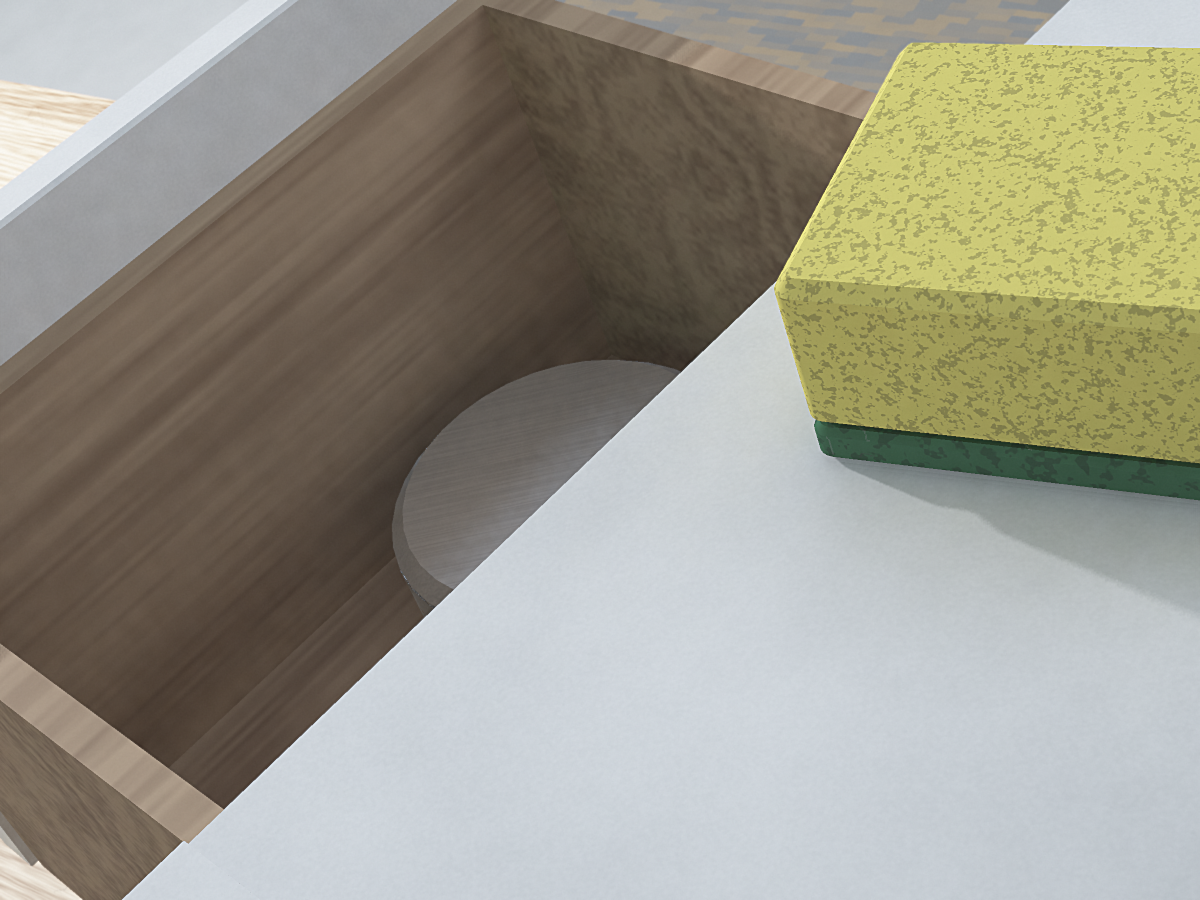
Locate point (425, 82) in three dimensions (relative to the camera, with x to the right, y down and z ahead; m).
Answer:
(-0.040, -0.085, 0.502)

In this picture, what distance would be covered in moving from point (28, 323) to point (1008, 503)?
244 millimetres

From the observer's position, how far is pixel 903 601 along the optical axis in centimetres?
28.3

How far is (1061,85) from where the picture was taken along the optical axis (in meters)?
0.298

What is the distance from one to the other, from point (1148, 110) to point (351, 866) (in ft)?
0.473

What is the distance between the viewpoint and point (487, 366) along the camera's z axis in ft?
1.798

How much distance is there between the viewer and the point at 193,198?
476 mm

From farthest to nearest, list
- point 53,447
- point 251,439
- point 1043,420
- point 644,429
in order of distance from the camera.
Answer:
point 251,439
point 53,447
point 644,429
point 1043,420

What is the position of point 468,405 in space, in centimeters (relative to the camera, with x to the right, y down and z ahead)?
(-3.3, -1.1, 54.8)

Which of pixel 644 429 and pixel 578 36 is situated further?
pixel 578 36

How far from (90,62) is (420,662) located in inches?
75.68

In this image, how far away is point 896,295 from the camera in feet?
0.911

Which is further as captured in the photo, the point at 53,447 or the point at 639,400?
the point at 639,400

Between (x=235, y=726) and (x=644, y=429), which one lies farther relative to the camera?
(x=235, y=726)

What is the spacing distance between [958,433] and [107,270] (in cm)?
23.7

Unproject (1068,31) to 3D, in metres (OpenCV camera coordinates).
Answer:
(0.078, -0.070, 0.362)

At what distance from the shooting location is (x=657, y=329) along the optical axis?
1.814 ft

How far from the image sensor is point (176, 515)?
0.493 meters

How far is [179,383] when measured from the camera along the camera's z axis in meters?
0.481

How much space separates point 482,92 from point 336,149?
44mm

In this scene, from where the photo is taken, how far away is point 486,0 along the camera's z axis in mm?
507

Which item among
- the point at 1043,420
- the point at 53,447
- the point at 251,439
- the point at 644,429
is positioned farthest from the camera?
the point at 251,439

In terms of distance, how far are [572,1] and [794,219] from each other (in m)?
2.433
